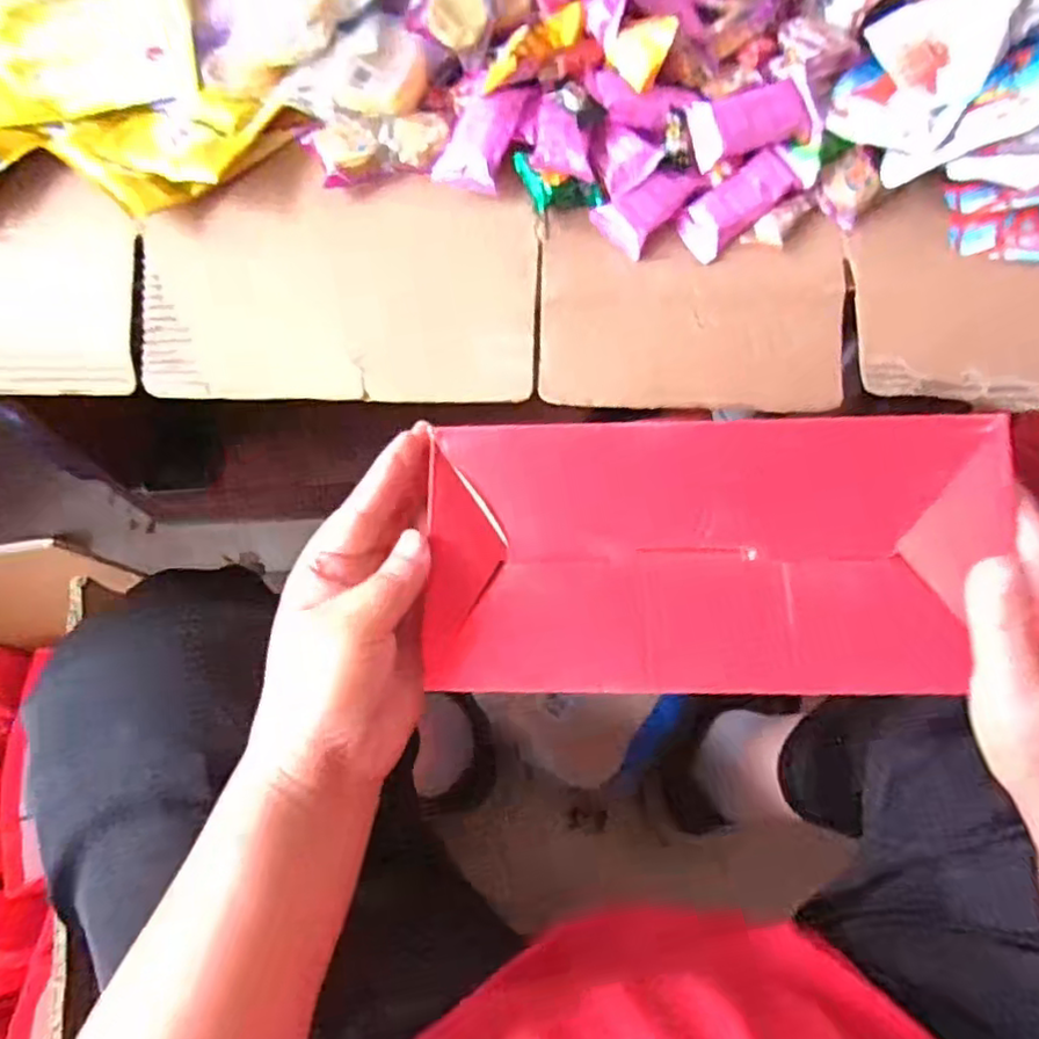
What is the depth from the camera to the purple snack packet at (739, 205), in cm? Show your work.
Opposite edges: (685, 246), (807, 150)
True span across the view ≈ 11.2 cm
Span in pixels = √((807 - 685)² + (246 - 150)²) = 155 px
Focal length ≈ 740 px
Depth = focal length × true span / span in pixels = 740 × 11.2 / 155 = 53.5 cm
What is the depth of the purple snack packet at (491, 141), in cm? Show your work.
Opposite edges: (517, 87), (470, 191)
True span across the view ≈ 8.1 cm
Span in pixels = √((517 - 470)² + (191 - 87)²) = 114 px
Depth = focal length × true span / span in pixels = 740 × 8.1 / 114 = 52.6 cm
